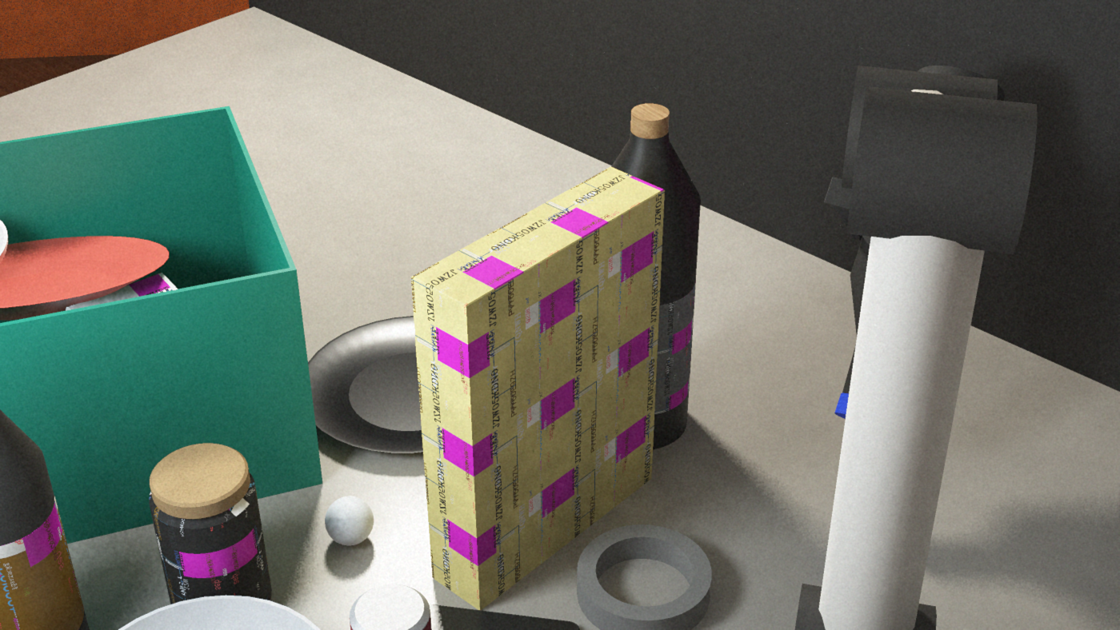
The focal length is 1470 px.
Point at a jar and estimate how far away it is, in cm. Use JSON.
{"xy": [209, 524], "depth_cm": 105.5}
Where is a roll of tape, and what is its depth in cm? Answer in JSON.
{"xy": [650, 548], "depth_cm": 118.2}
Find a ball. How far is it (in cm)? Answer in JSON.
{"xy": [349, 520], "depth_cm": 117.8}
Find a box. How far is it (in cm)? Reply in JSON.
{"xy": [538, 380], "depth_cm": 107.6}
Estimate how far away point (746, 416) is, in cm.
134.0
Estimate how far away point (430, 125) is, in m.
1.813
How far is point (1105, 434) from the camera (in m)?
1.318
